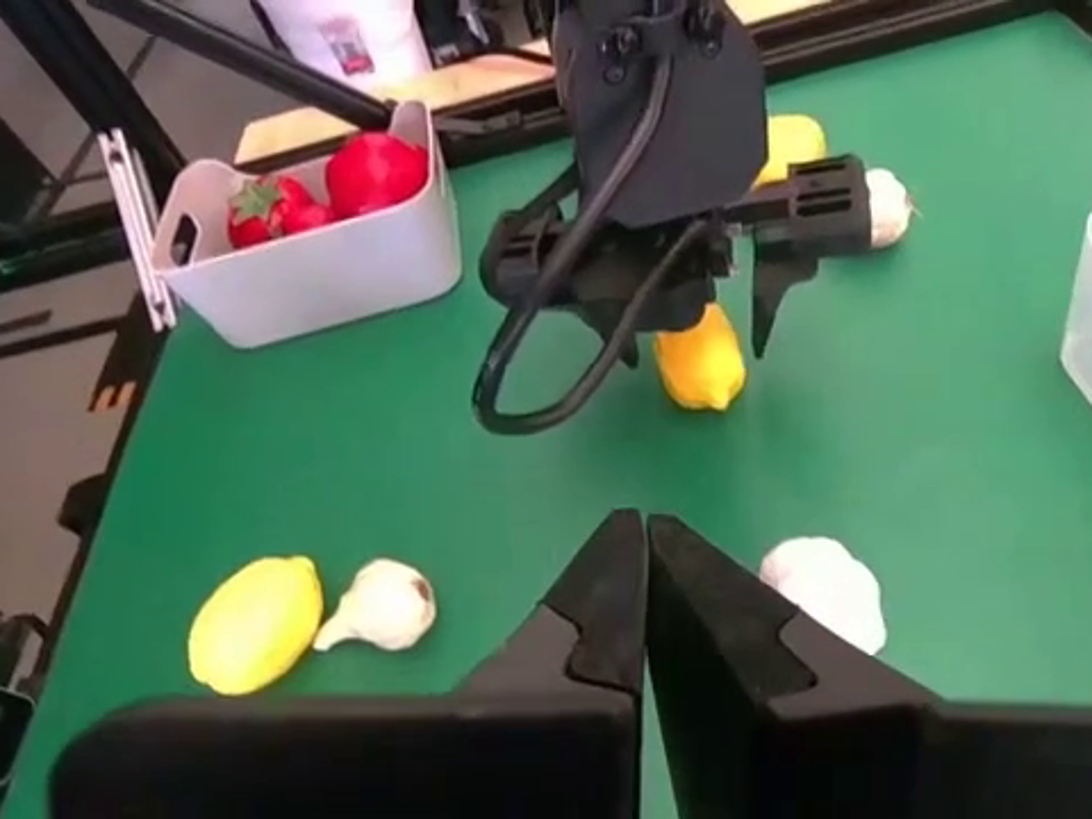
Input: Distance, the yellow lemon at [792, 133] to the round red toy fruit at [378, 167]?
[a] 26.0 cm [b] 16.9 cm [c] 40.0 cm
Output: [a]
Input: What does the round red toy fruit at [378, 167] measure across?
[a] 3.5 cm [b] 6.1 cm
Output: [b]
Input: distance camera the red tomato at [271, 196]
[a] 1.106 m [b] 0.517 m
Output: [b]
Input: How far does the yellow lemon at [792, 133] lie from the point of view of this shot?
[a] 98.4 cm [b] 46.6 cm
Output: [b]
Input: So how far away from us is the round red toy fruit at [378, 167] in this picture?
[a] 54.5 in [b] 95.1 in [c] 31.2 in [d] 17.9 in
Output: [d]
